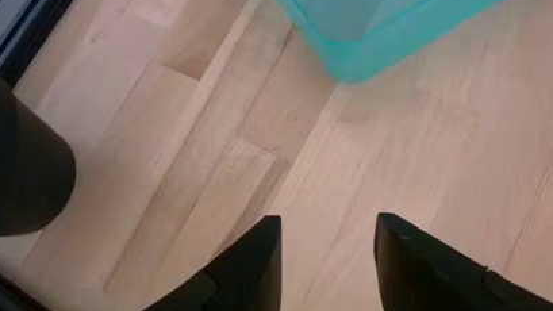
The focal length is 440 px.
Tell me: the spot at pixel (x=208, y=275) or the spot at pixel (x=64, y=77), which is nearer the camera?
Answer:
the spot at pixel (x=208, y=275)
Measure the spot at pixel (x=369, y=258) to the spot at pixel (x=60, y=310), straight line.
Answer:
roughly 21.0cm
Find which of the spot at pixel (x=471, y=211) and the spot at pixel (x=208, y=146) lies farther from the camera.
Answer:
the spot at pixel (x=208, y=146)
I'd like the distance from the camera to the spot at pixel (x=369, y=258).
Answer:
roughly 26.7cm
What is the depth value of the spot at pixel (x=60, y=310)?
Answer:
roughly 29.4cm
Can you tell how far the spot at pixel (x=70, y=265) is from the camera?
Answer:
roughly 30.3cm
how far is the spot at pixel (x=64, y=77) from the spot at pixel (x=208, y=146) in real life
Answer:
roughly 14.1cm
what's the real distance the spot at pixel (x=208, y=275) to the spot at pixel (x=70, y=265)
Answer:
roughly 27.1cm
